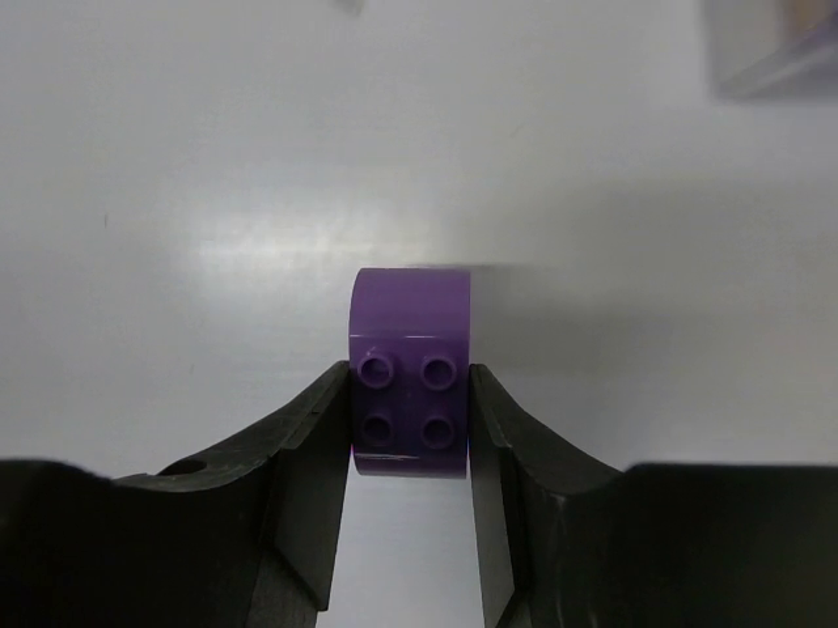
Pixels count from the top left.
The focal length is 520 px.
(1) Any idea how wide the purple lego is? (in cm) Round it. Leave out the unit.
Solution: 3
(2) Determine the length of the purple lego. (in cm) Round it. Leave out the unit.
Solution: 6
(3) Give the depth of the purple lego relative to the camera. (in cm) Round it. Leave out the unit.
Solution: 13
